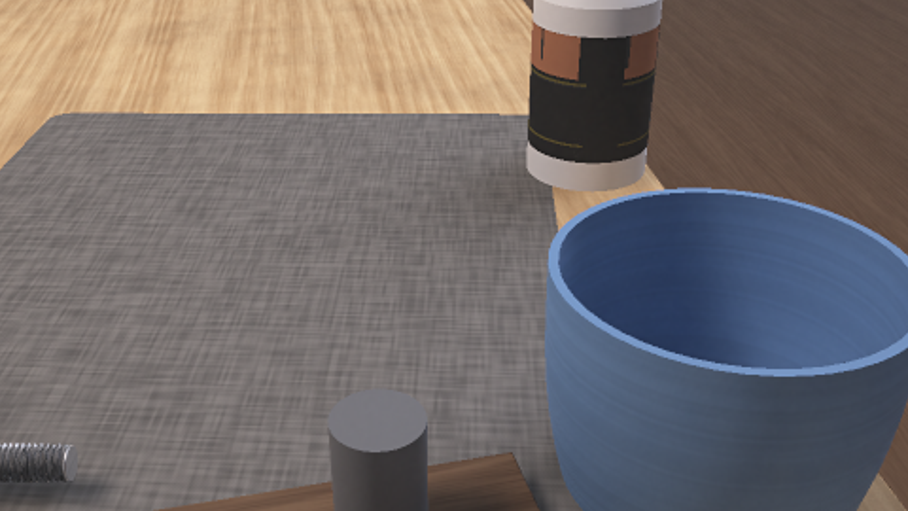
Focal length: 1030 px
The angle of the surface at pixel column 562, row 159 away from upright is 1 deg.
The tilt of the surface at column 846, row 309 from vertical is 2 deg.
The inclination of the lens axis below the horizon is 30 deg.
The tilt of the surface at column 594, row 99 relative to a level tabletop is 90 deg.
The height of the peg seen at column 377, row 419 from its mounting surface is 37mm.
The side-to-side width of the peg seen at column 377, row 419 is 27mm.
